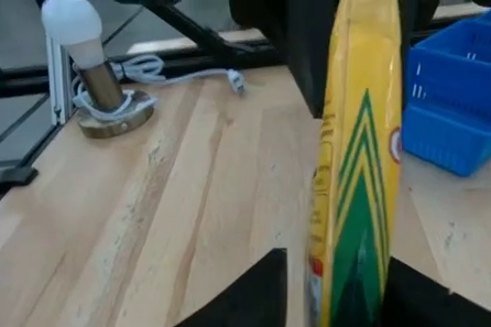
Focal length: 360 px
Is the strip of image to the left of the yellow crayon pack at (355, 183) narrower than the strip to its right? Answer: No
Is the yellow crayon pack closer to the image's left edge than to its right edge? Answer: No
